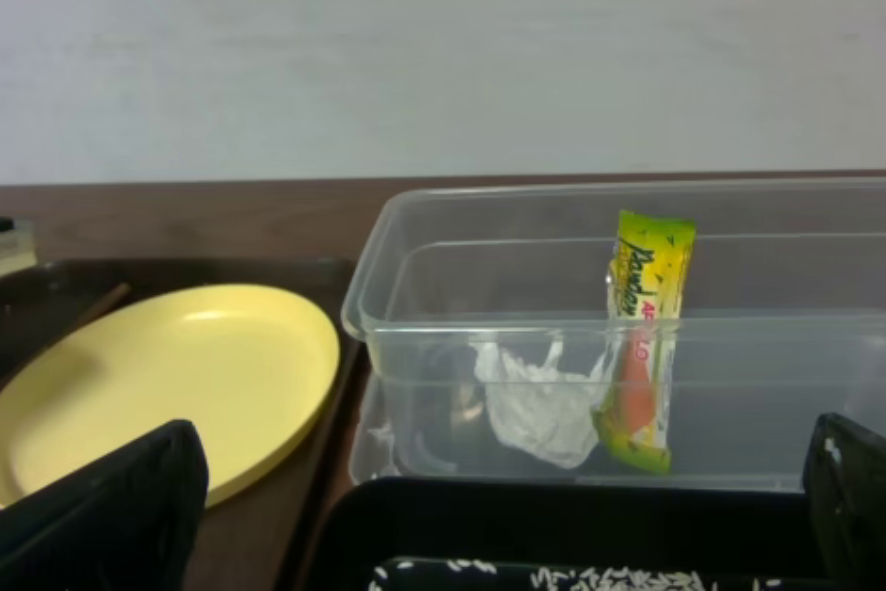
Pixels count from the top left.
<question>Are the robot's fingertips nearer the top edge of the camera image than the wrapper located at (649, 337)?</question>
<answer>Nope</answer>
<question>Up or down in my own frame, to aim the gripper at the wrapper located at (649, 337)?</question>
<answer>down</answer>
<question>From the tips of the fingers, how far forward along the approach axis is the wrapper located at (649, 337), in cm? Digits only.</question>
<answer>13.1</answer>
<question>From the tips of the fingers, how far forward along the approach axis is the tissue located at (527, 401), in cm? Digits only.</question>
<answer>14.0</answer>
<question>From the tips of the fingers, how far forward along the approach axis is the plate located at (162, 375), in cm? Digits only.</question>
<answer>22.9</answer>
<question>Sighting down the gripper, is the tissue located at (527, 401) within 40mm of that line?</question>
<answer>Nope</answer>
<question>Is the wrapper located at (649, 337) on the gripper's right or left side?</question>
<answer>right</answer>
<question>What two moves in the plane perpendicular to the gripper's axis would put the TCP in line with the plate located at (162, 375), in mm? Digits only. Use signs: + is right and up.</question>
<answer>-202, -151</answer>
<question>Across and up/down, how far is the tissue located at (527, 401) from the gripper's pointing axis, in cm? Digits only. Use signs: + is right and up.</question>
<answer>1.4, -9.7</answer>
